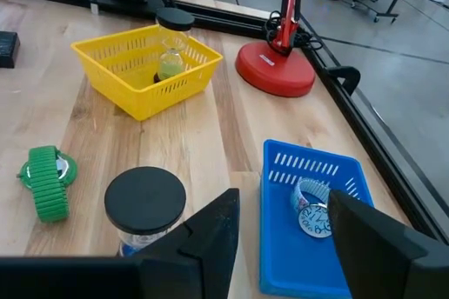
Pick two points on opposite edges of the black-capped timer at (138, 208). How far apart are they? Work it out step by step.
Actual size ≈ 4.4 cm
Endpoints: (109, 219), (185, 192)
Apparent size = √((185 - 109)² + (219 - 192)²) = 81 px
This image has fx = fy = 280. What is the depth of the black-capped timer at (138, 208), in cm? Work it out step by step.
Distance from the camera = focal length · actual size / apparent size = 280 · 4.4 / 81 = 15.2 cm
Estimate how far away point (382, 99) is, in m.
2.590
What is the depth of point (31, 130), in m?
0.293
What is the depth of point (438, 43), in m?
4.349
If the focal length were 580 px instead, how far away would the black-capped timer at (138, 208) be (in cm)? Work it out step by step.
Distance from the camera = focal length · actual size / apparent size = 580 · 4.4 / 81 = 31.5 cm
